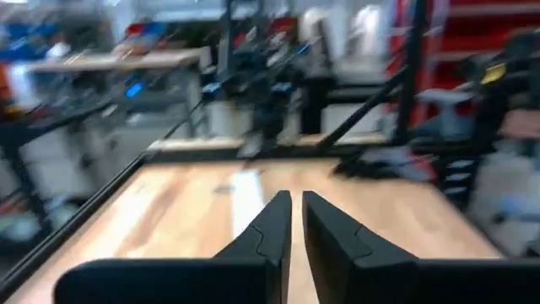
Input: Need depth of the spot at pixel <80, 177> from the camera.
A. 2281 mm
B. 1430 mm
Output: A.
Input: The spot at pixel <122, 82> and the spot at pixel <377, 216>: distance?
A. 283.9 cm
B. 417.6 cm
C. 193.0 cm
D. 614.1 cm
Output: A.
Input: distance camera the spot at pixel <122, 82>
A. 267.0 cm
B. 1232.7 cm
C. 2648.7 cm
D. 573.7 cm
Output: A.
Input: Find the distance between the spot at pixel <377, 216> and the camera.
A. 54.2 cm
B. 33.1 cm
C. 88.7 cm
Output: A.
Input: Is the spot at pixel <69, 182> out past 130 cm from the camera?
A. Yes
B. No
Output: A.
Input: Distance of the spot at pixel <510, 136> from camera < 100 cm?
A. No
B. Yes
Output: B.
